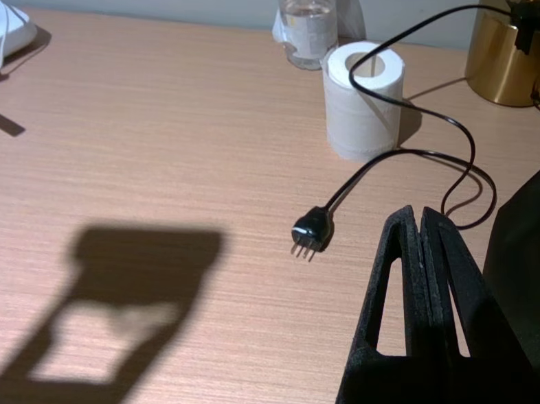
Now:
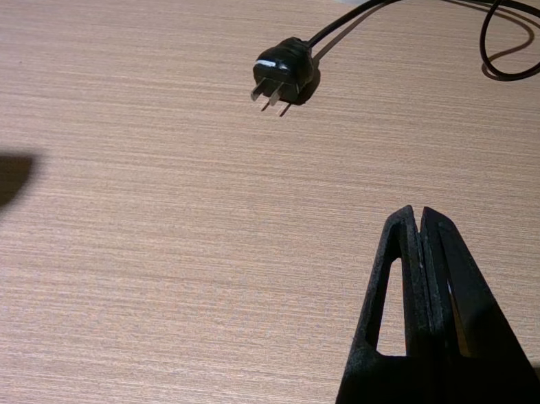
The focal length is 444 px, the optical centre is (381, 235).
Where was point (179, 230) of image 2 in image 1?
[250, 349]
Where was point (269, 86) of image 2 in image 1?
[302, 244]
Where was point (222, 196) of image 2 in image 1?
[275, 324]
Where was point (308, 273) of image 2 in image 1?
[329, 378]
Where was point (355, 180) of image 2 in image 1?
[357, 312]
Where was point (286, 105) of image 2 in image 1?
[312, 253]
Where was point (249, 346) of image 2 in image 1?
out of view
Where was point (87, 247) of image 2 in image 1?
[196, 360]
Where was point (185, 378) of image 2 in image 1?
out of view
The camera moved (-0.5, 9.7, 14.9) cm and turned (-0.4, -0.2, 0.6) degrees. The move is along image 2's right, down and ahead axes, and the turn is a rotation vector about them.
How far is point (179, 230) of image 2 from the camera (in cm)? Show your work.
In image 1: (250, 349)
Lens distortion: small
Corrected for the turn = (250, 349) rotated by (0.4, 0.2, -0.6) degrees = (253, 347)
Parallax in y = 347 − 230 = 117 px
Pixels from centre = 347 − 235 = 112 px
Depth = (focal length × move down − pixels from centre × move ahead) ÷ parallax = (444 × 9.7 − 112 × 14.9) ÷ 117 = (4306.8 − 1668.8) ÷ 117 = 2638 ÷ 117 = 22.5 cm
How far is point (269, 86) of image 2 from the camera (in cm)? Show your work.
In image 1: (302, 244)
Lens distortion: small
Corrected for the turn = (302, 244) rotated by (0.4, 0.2, -0.6) degrees = (304, 242)
Parallax in y = 242 − 86 = 156 px
Pixels from centre = 242 − 235 = 7 px
Depth = (focal length × move down − pixels from centre × move ahead) ÷ parallax = (444 × 9.7 − 7 × 14.9) ÷ 156 = (4306.8 − 104.3) ÷ 156 = 4202.5 ÷ 156 = 26.9 cm
